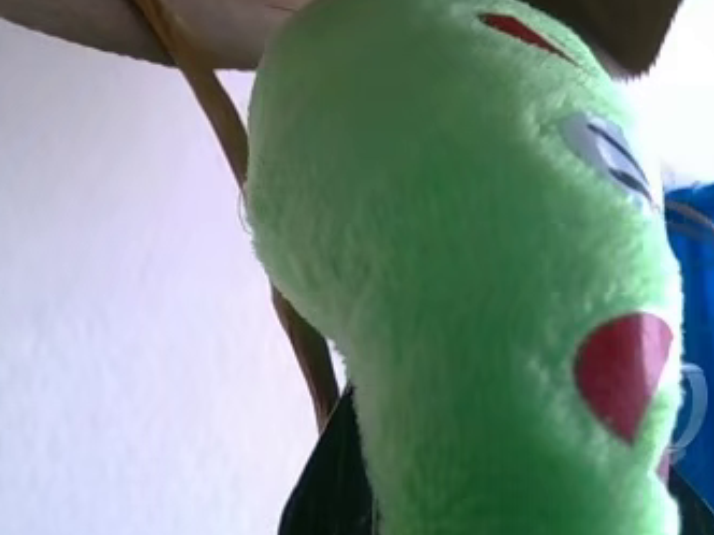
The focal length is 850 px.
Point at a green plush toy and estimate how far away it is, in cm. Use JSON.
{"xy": [452, 192], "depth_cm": 6.2}
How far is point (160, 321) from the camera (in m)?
0.21
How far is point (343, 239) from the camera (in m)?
0.07
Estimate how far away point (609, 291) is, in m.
0.06
